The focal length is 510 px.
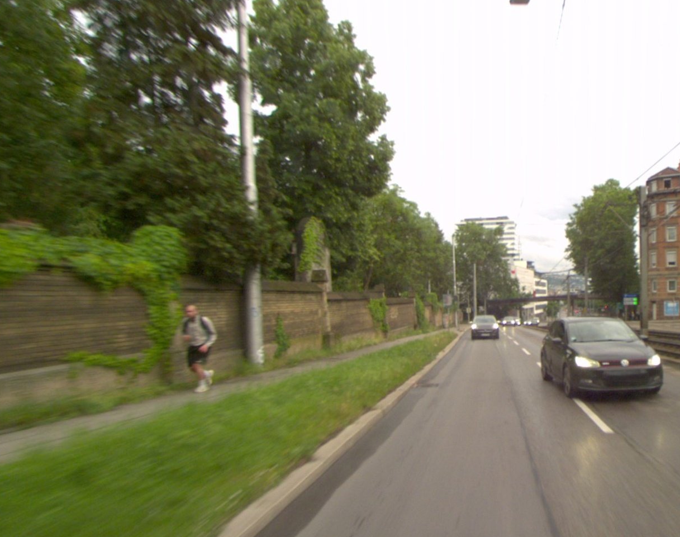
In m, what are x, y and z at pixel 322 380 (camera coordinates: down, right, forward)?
(2.30, -0.24, 10.87)

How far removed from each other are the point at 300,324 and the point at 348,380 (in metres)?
7.38

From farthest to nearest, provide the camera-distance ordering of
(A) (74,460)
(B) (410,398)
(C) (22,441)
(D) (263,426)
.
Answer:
1. (B) (410,398)
2. (C) (22,441)
3. (D) (263,426)
4. (A) (74,460)

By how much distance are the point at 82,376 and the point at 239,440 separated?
185 inches

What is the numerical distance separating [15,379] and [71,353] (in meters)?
0.99

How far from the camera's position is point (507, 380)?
1117 cm

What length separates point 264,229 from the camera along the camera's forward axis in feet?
43.1

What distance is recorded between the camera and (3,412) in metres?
8.63

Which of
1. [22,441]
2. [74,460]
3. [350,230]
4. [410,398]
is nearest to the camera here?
[74,460]

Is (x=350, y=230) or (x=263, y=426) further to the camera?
(x=350, y=230)

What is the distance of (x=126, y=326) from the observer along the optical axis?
11.0 m

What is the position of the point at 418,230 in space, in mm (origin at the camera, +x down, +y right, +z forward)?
(-3826, 8293, 51822)

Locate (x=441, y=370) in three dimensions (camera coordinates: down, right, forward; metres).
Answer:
(2.93, 2.97, 14.33)

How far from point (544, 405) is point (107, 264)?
7.98 meters

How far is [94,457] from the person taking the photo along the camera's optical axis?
5.97 metres

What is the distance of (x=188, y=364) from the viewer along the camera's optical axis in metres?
10.9

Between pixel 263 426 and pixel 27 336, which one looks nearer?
pixel 263 426

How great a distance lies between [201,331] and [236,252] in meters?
2.59

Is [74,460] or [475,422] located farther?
[475,422]

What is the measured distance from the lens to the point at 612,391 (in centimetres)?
863

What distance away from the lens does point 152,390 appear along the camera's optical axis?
10.8 metres

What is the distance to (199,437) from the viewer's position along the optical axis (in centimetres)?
654

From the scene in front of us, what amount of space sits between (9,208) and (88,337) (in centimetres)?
1083
